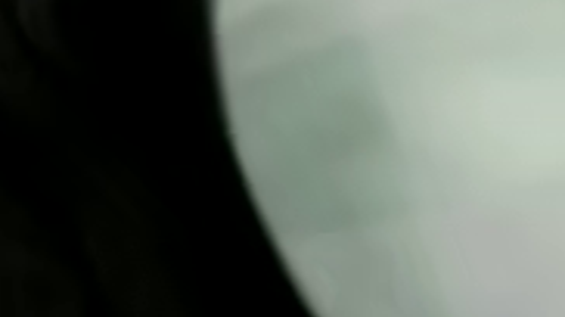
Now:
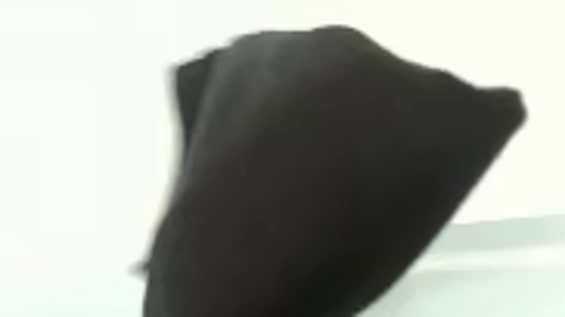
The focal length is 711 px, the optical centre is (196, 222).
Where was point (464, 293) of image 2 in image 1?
out of view
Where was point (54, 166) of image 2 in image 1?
out of view
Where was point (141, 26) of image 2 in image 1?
out of view
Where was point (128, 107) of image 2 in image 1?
out of view
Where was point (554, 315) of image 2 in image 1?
out of view
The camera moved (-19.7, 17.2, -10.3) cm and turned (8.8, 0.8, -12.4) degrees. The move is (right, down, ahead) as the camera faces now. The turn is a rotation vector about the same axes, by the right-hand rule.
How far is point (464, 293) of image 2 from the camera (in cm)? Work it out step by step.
In image 1: out of view, so can't triangulate
Depth by eye ~ 35.3 cm
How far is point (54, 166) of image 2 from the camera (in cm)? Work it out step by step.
In image 1: out of view, so can't triangulate
Depth by eye ~ 54.5 cm
